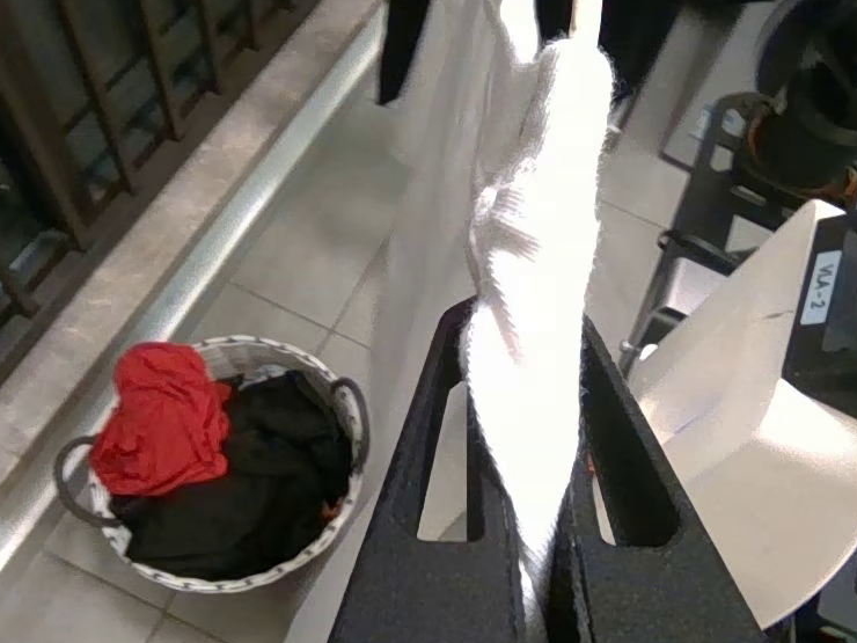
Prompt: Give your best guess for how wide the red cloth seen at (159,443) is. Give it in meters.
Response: 0.155

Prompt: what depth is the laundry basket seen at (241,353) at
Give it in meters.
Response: 1.100

